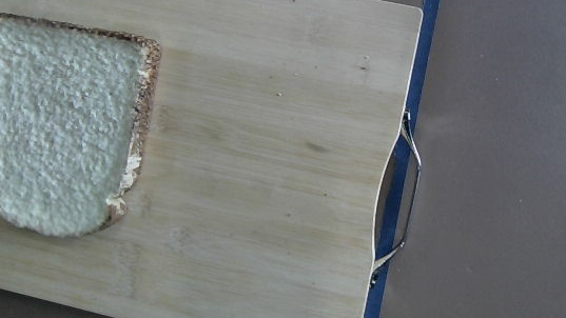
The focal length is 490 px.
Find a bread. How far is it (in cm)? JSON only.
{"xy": [76, 83], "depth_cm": 32.2}
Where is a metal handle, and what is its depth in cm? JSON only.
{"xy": [406, 134], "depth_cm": 31.8}
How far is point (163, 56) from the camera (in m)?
0.323
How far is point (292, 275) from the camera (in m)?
0.318
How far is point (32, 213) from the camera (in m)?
0.328
